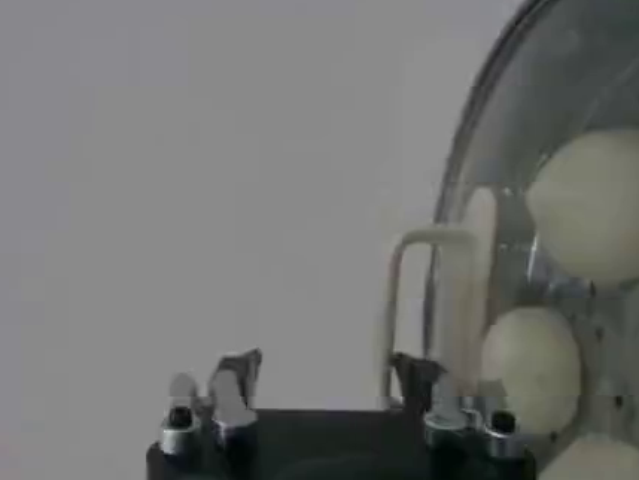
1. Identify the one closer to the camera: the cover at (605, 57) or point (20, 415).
The cover at (605, 57).
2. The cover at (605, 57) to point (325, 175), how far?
34.7 centimeters.
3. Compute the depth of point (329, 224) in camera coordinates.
59.0 centimeters.
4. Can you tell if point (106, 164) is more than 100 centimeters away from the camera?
No.
